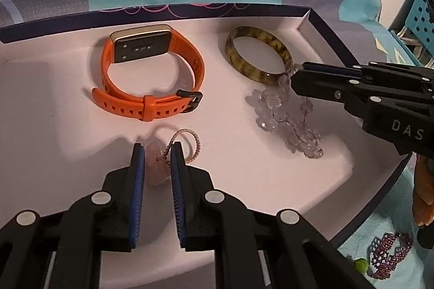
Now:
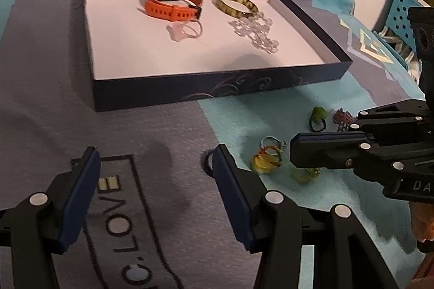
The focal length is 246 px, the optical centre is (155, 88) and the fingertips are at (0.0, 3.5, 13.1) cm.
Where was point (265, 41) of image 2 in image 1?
[305, 134]
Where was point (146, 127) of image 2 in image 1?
out of view
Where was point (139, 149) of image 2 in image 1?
out of view
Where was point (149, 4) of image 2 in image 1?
[101, 97]
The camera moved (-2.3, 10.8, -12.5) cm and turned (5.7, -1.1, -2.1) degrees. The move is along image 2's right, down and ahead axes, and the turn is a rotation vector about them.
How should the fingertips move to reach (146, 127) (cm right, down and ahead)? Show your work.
Match in image 1: out of view, so can't triangulate
Depth by eye ≈ 17.1 cm
Right of the camera = (x − centre x) × depth ÷ focal length = (146 − 155) × 17.1 ÷ 246 = -0.6 cm
Down from the camera = (y − centre y) × depth ÷ focal length = (127 − 88) × 17.1 ÷ 246 = 2.7 cm
From the fingertips = (right, down, depth) − fingertips = (-0.6, 2.7, 17.1) − (0.0, 3.5, 13.1) = (-0.6, -0.8, 4.0) cm
Would the fingertips close on that exact spot? no
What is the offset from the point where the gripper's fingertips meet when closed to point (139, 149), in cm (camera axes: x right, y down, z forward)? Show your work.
Match in image 1: out of view, so can't triangulate
Depth by eye ≈ 15.8 cm
Right of the camera = (x − centre x) × depth ÷ focal length = (139 − 155) × 15.8 ÷ 246 = -1.0 cm
Down from the camera = (y − centre y) × depth ÷ focal length = (149 − 88) × 15.8 ÷ 246 = 3.9 cm
From the fingertips = (right, down, depth) − fingertips = (-1.0, 3.9, 15.8) − (0.0, 3.5, 13.1) = (-1.0, 0.4, 2.7) cm
Would the fingertips close on that exact spot? no
